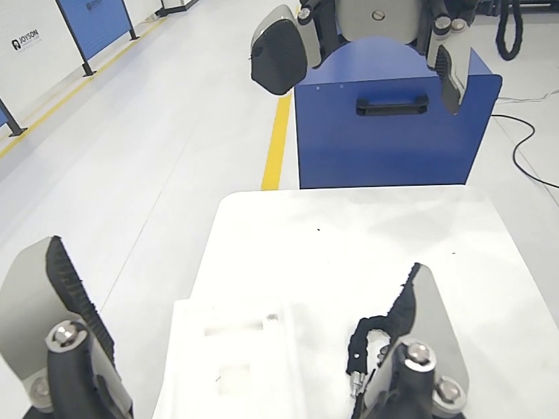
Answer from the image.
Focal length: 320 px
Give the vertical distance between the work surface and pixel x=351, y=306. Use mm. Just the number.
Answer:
0
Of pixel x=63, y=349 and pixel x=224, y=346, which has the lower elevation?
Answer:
pixel x=224, y=346
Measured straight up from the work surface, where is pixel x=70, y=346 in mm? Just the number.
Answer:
418
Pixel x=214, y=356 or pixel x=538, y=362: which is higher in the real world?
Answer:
pixel x=214, y=356
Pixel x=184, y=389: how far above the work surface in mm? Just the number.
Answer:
36
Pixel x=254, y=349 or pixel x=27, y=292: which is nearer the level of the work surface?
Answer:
pixel x=254, y=349
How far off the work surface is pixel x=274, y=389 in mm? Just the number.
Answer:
34
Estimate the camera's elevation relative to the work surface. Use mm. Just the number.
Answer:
485
